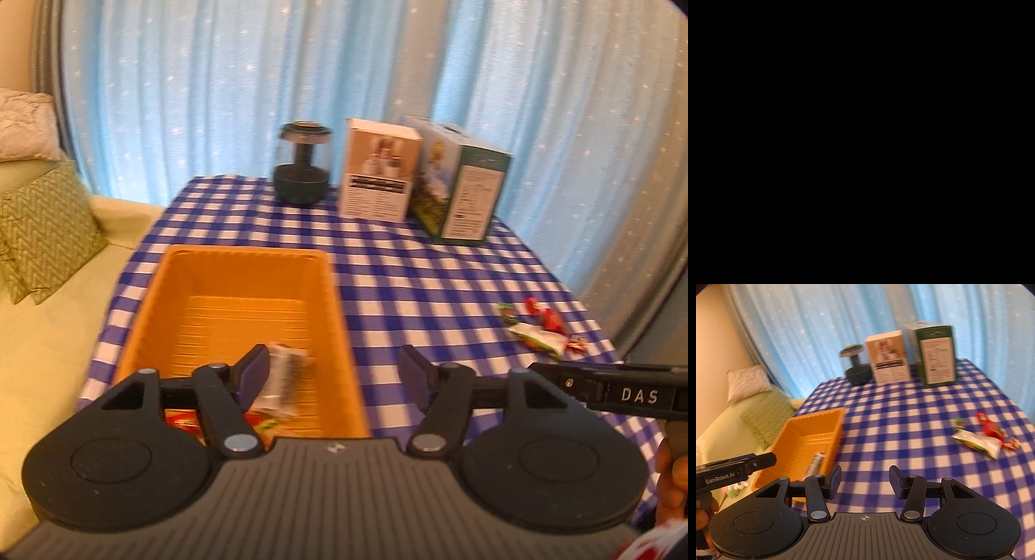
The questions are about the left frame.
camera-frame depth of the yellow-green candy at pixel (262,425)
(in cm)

27.3 cm

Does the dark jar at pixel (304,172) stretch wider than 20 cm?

no

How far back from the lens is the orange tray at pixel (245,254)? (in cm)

39.4 cm

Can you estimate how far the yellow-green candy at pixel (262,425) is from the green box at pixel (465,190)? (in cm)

49.9 cm

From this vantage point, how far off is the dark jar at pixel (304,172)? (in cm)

63.9 cm

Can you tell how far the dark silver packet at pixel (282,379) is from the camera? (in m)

0.305 m

